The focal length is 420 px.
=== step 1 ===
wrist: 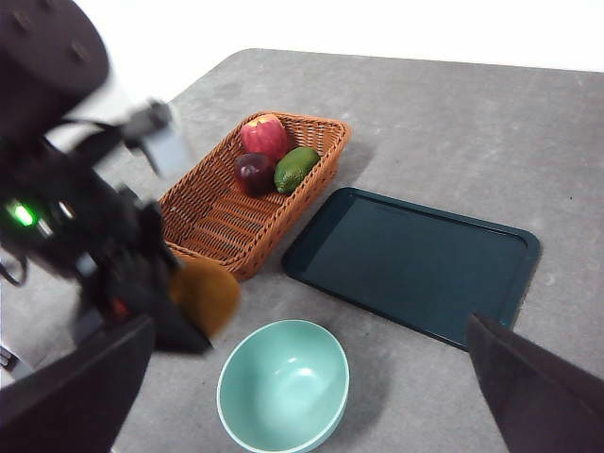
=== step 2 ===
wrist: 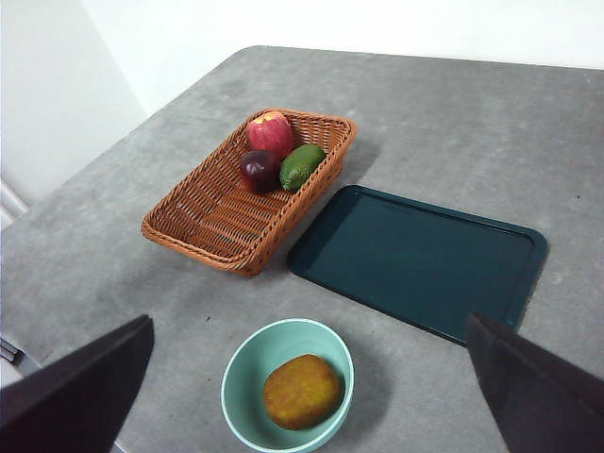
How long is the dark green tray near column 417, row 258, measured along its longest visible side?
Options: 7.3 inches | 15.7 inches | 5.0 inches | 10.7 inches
10.7 inches
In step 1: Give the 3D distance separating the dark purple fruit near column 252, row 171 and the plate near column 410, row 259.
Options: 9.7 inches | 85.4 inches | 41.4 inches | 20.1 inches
9.7 inches
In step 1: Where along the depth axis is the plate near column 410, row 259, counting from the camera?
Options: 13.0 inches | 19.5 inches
19.5 inches
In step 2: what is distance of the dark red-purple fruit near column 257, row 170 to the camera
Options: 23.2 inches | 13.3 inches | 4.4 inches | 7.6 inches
23.2 inches
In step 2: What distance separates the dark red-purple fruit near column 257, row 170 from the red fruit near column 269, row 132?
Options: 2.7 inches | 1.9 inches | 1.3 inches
2.7 inches
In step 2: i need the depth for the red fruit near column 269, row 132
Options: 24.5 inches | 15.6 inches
24.5 inches
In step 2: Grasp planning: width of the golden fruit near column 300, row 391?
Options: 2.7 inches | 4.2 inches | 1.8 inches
2.7 inches
